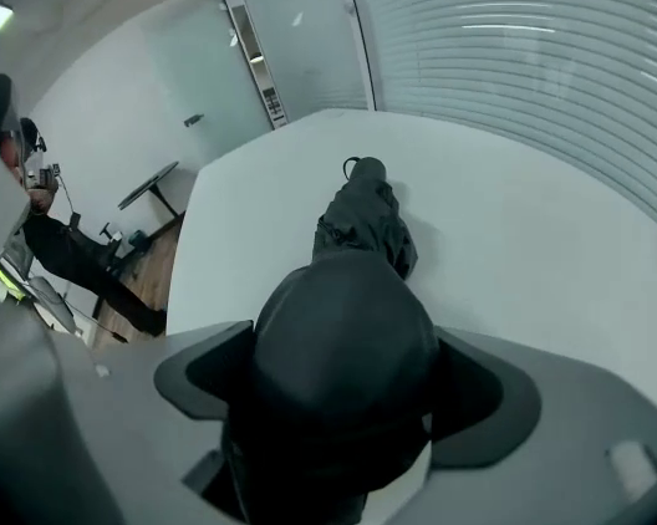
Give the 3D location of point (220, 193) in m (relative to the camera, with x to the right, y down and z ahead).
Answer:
(-0.267, -0.163, 0.411)

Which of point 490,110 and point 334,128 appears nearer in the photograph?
point 490,110

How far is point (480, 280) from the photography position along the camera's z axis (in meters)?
0.15

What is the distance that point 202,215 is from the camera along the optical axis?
0.37 meters

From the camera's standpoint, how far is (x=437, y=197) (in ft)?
0.72

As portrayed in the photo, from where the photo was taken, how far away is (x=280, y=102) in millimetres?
1147

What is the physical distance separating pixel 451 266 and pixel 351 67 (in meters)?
0.72

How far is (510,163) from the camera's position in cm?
21.0

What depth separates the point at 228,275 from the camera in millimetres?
243

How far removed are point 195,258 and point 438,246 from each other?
0.36m

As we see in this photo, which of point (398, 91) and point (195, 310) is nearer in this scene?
point (195, 310)

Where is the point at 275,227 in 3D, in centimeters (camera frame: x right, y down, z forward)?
(-7.9, -5.2, 27.2)

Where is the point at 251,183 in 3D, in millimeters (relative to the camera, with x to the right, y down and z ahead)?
(-175, -174, 386)

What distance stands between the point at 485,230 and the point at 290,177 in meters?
0.34

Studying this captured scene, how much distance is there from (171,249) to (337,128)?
7.816 feet

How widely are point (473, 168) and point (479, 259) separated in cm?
18.2

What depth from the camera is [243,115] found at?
71.20 inches

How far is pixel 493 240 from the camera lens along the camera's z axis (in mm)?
162

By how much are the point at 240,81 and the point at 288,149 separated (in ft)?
7.48

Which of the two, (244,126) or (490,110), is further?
(244,126)

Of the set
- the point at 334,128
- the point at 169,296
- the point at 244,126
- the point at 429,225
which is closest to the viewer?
the point at 429,225

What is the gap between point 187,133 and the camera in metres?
1.66

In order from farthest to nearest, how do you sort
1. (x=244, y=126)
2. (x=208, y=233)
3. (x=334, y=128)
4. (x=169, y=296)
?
(x=244, y=126) > (x=334, y=128) > (x=208, y=233) > (x=169, y=296)
